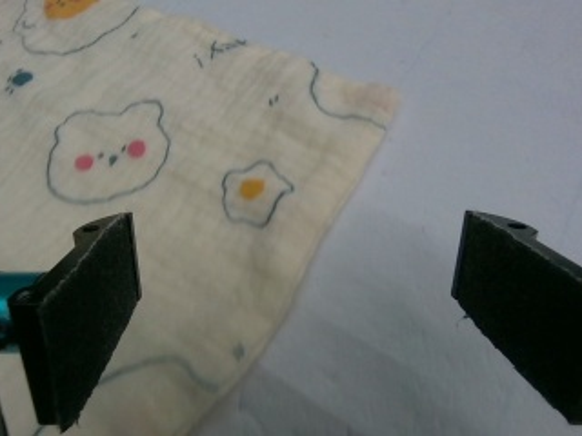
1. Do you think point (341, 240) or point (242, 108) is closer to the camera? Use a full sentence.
Point (341, 240) and point (242, 108) differ in depth, and the closer of them is point (341, 240).
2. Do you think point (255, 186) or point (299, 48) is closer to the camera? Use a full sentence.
Point (255, 186) and point (299, 48) differ in depth, and the closer of them is point (255, 186).
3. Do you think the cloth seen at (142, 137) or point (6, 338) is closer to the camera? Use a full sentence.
The cloth seen at (142, 137) and point (6, 338) differ in depth, and the closer of them is point (6, 338).
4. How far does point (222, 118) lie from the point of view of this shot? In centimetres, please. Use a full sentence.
The range from the camera to point (222, 118) is 16 centimetres.
